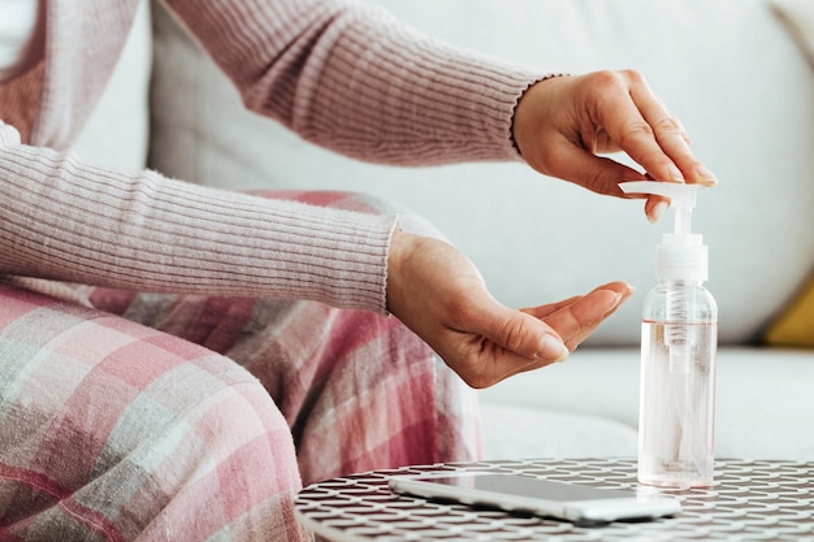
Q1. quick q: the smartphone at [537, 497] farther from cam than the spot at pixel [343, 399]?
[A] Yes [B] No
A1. [B]

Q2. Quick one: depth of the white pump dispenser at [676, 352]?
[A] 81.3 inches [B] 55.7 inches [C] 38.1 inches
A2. [C]

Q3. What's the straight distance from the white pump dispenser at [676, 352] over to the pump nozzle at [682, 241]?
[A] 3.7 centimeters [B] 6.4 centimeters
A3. [B]

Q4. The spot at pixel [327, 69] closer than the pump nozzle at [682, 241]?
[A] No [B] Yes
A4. [A]

